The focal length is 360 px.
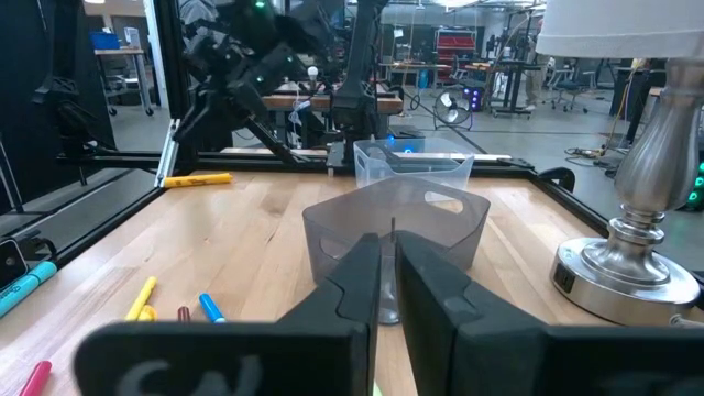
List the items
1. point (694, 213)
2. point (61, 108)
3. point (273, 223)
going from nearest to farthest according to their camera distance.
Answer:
point (273, 223) < point (61, 108) < point (694, 213)

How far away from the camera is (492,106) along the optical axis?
4.425 meters

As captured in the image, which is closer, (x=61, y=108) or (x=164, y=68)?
(x=164, y=68)

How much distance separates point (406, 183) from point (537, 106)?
504.3 cm

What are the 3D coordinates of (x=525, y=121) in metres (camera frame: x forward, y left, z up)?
(4.235, -2.088, 0.921)

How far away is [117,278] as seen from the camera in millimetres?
398

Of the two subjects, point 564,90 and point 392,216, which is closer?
point 392,216

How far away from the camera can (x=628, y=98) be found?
3436 millimetres

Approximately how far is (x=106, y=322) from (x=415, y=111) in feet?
13.060

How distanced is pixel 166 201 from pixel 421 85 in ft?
13.121

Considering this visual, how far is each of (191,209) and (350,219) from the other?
30.0 cm

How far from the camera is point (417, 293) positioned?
0.080 m

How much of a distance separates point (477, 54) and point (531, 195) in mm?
4104

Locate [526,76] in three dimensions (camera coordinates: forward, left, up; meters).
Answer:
(4.357, -2.165, 1.507)

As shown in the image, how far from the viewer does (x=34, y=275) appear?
375mm

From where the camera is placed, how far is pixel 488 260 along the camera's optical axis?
1.509 ft

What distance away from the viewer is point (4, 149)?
1.784m

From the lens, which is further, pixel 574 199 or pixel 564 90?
pixel 564 90

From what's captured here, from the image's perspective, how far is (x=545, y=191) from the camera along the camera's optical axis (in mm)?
696

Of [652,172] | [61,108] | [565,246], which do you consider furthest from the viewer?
[61,108]

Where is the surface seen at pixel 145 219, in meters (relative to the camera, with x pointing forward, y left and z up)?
(0.537, 0.314, -0.032)

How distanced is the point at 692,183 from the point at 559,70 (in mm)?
5128

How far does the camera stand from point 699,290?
346 mm
